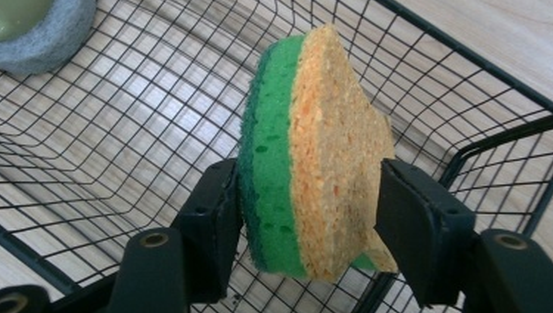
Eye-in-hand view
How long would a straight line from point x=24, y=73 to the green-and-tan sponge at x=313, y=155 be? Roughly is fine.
approximately 8 inches
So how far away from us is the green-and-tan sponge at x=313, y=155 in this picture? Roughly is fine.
approximately 3 inches
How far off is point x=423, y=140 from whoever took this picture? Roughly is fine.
approximately 7 inches
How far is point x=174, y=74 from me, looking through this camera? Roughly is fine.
approximately 8 inches
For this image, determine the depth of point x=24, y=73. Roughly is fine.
approximately 7 inches
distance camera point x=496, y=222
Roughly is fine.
approximately 7 inches
